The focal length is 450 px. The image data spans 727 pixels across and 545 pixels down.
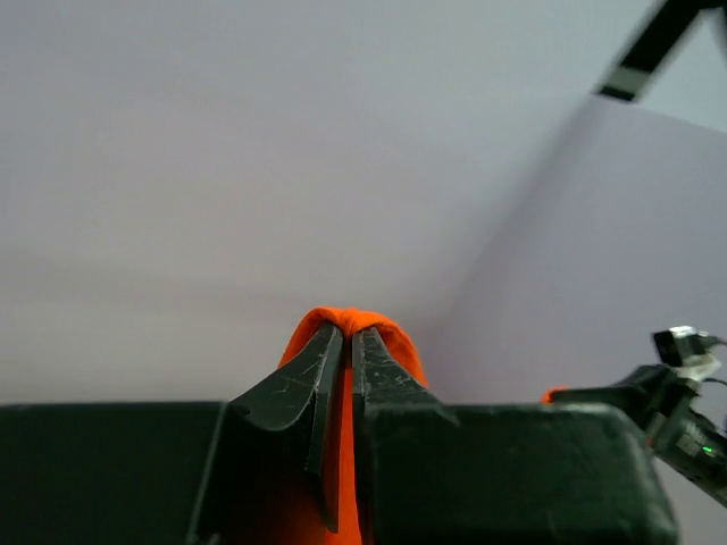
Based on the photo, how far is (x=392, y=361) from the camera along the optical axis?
103 mm

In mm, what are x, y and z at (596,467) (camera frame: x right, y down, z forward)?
(16, 13, 31)

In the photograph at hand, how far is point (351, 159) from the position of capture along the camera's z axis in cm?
75.5

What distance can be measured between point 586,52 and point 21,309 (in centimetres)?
108.2

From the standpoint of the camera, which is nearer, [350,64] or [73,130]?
[73,130]

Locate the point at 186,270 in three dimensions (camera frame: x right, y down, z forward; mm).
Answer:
(-295, -13, 727)

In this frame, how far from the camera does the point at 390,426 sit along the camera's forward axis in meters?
0.033

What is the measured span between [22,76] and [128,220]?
0.680ft

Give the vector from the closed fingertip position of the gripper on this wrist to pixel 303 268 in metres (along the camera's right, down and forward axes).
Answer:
(-0.113, -0.036, 0.693)

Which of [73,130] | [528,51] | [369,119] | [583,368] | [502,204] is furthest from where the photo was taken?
[502,204]

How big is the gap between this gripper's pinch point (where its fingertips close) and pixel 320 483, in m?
0.073

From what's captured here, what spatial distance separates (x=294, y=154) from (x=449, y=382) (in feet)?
2.313

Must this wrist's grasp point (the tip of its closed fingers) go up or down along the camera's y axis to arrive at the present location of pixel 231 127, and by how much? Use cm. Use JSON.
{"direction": "up", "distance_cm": 23.2}

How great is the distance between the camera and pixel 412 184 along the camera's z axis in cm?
85.0

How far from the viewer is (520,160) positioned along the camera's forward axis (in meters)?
0.955

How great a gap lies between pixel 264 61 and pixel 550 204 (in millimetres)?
689

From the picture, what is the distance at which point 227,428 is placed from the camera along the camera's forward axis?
3.9 cm

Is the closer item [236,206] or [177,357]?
[236,206]

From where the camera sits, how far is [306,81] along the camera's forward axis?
0.643 metres

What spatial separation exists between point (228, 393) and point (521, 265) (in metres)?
0.711

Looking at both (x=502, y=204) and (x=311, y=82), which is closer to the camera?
(x=311, y=82)

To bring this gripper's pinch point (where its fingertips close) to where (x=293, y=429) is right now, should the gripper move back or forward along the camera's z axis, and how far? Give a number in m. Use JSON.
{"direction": "back", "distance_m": 0.094}

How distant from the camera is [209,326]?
2.665 feet

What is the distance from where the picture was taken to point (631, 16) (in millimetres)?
871

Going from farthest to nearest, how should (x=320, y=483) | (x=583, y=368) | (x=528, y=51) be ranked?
(x=583, y=368), (x=528, y=51), (x=320, y=483)

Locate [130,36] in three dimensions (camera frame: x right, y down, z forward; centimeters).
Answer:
(-27.8, -28.4, 51.5)

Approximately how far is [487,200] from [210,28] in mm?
645
